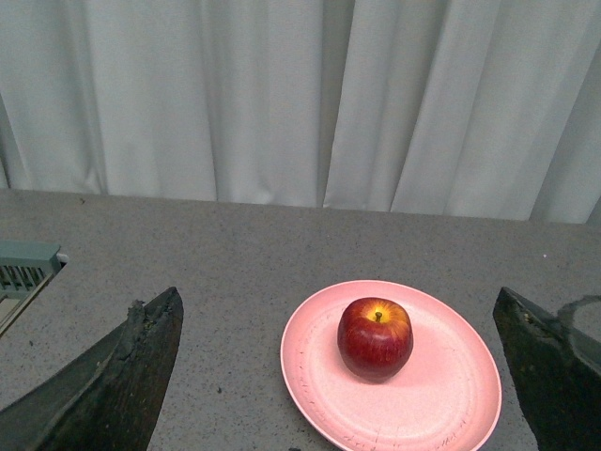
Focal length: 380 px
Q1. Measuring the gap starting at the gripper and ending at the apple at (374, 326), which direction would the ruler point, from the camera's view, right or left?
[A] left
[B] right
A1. [B] right

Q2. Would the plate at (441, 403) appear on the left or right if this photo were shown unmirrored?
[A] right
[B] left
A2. [A] right

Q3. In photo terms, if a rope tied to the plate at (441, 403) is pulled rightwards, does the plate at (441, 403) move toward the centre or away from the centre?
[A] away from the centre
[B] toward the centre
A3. [A] away from the centre

